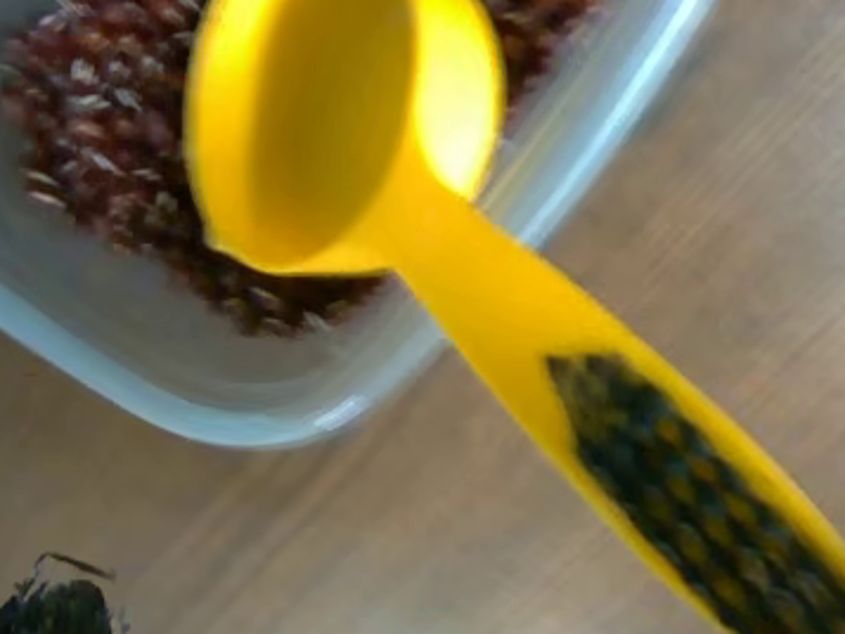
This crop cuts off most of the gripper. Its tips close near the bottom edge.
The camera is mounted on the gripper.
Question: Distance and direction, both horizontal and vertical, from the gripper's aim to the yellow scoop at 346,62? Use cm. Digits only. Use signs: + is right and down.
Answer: (-2.5, -6.1)

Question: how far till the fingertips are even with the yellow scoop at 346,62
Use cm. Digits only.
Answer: 7.1

